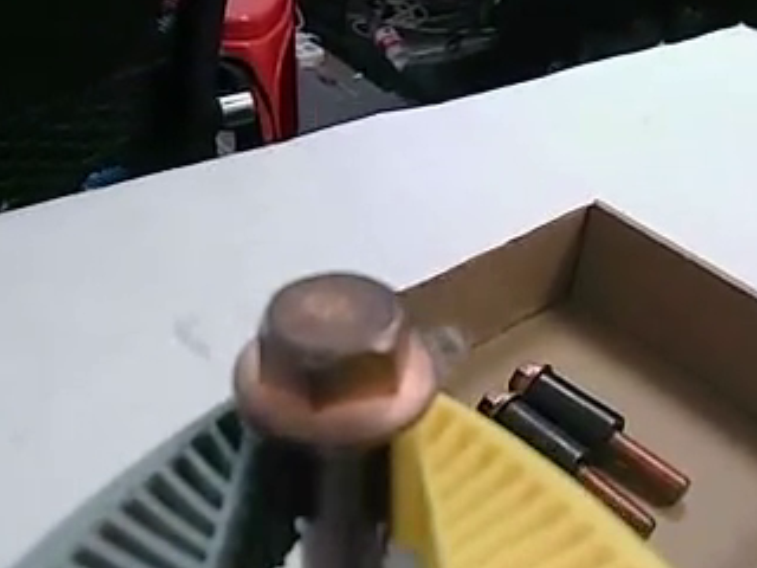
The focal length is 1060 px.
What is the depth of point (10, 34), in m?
0.813
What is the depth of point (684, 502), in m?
0.463
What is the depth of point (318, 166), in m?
0.671
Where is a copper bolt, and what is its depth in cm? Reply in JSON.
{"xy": [592, 422], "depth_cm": 47.6}
